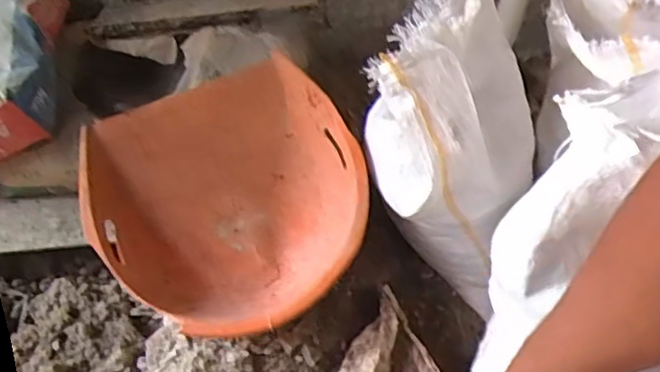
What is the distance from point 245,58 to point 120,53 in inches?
9.20

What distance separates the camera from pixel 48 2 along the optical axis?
108.1 centimetres

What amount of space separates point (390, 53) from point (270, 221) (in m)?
0.376

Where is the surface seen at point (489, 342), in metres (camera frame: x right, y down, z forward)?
(0.238, 0.234, 0.925)

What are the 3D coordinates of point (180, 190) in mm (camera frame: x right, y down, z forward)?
(-238, 8, 986)

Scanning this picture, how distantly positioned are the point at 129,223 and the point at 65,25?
1.406ft

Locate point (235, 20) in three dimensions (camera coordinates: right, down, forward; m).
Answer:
(-0.169, -0.297, 1.110)

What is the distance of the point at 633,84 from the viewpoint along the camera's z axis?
0.651m

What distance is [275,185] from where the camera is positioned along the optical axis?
1027mm

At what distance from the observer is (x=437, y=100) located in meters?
0.806

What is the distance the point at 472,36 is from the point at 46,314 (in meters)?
0.748

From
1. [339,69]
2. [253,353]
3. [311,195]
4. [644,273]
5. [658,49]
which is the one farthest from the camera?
[339,69]

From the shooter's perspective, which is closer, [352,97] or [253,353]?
[253,353]

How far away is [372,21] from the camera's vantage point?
51.76 inches

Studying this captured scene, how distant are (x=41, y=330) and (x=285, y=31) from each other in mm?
647

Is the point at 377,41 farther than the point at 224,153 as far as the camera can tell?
Yes

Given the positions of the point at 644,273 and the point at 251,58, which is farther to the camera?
the point at 251,58

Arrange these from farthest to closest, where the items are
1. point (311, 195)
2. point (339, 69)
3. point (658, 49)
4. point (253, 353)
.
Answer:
point (339, 69)
point (311, 195)
point (253, 353)
point (658, 49)

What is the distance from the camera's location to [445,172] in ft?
2.669

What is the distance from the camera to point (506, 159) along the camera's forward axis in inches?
34.58

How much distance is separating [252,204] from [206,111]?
0.553 ft

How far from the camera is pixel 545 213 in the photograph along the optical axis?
0.645m

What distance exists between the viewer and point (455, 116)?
32.34 inches
